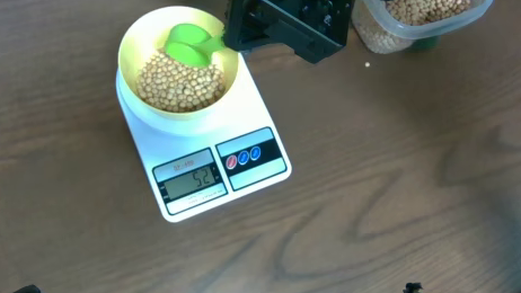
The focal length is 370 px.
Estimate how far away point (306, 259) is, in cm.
40.1
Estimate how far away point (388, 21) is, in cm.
40.7
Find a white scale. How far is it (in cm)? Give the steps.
Location: (213, 165)
Opposite edges: (137, 150), (262, 101)
Size in pixels = √((262 - 137)² + (150 - 101)²) = 134 px
Actual size ≈ 15.0 cm
Distance = focal length · actual size / size in pixels = 370 · 15.0 / 134 = 41.4 cm
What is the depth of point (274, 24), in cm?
20.3
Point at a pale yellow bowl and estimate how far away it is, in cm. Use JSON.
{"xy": [146, 36], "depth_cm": 37.6}
